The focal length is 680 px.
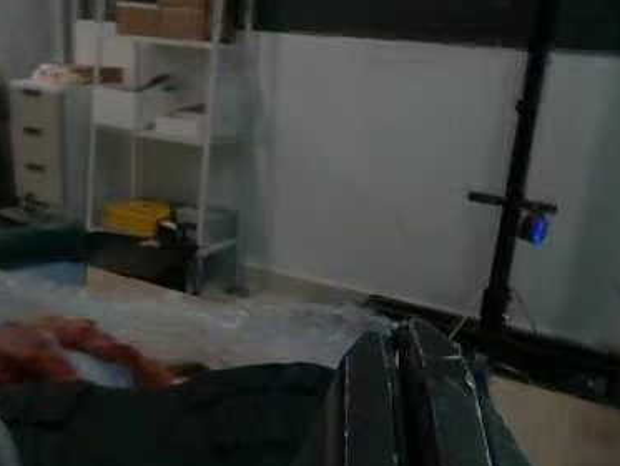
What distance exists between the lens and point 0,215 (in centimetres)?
68.9

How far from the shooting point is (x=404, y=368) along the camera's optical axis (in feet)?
0.30

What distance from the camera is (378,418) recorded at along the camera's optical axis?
0.08m

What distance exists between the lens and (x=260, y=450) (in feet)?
0.99

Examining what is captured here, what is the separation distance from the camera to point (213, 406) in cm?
31.5

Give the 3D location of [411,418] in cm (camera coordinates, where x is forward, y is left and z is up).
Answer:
(8.2, -1.2, -2.3)

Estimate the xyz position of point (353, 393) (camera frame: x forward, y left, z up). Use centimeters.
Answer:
(8.4, -0.6, -2.0)

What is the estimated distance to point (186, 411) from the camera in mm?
313

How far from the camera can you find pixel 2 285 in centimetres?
46.8

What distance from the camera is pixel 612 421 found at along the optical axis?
503 mm

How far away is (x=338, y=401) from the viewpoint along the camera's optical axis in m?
0.09

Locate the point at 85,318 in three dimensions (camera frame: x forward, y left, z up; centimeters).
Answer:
(42.2, 13.5, -5.2)
